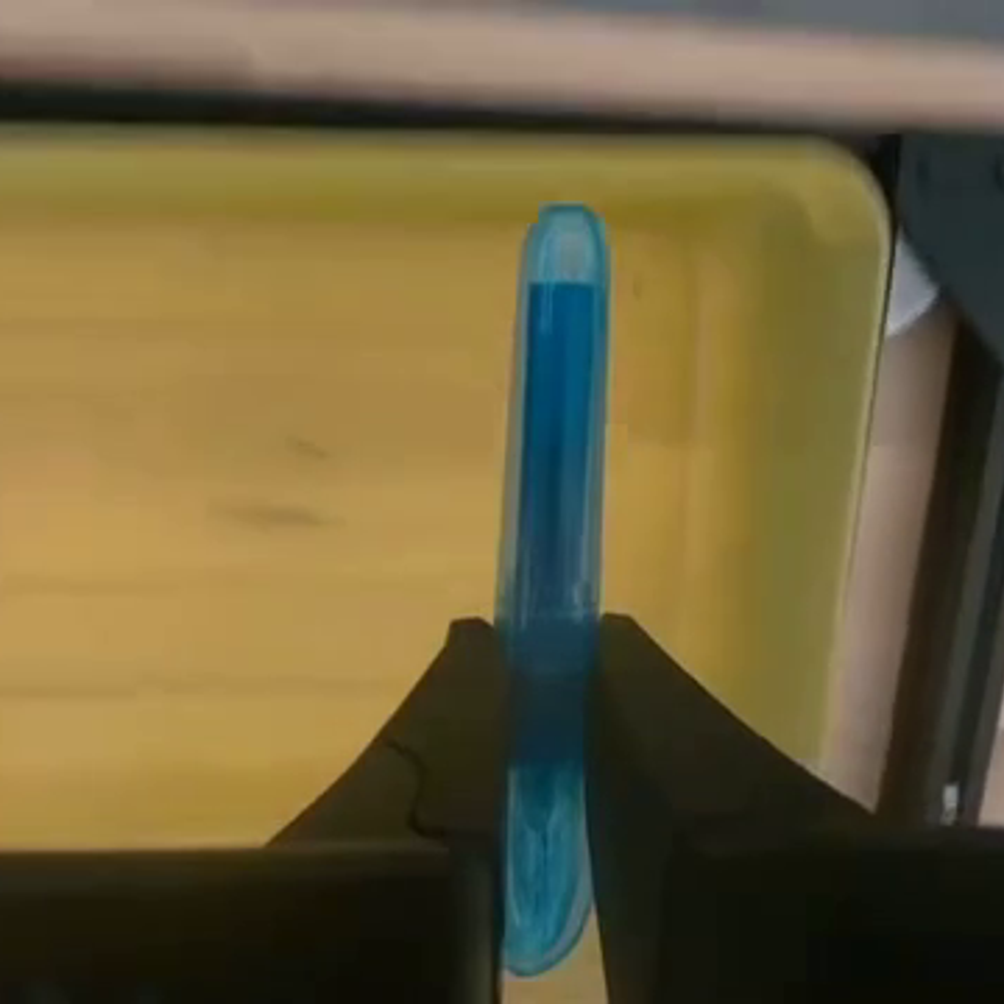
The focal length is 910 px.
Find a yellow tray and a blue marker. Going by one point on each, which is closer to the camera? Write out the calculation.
Yellow tray: at (32, 400), depth ≈ 22.5 cm
Blue marker: at (545, 617), depth ≈ 10.4 cm
Depths: 10.4 < 22.5
Closer to the camera: blue marker
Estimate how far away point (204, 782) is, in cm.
25.7
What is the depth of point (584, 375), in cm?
10.4
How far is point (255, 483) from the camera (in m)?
0.238
